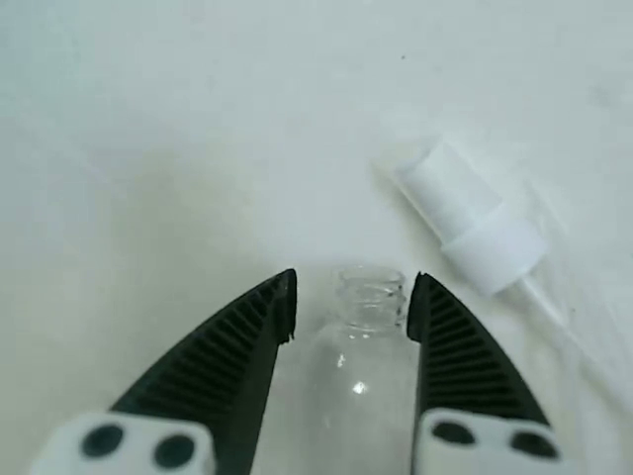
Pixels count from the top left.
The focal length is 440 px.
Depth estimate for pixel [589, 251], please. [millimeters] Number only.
124
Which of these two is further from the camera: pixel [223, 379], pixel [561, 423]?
pixel [561, 423]
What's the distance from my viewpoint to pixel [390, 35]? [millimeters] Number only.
125
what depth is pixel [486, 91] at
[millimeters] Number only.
122
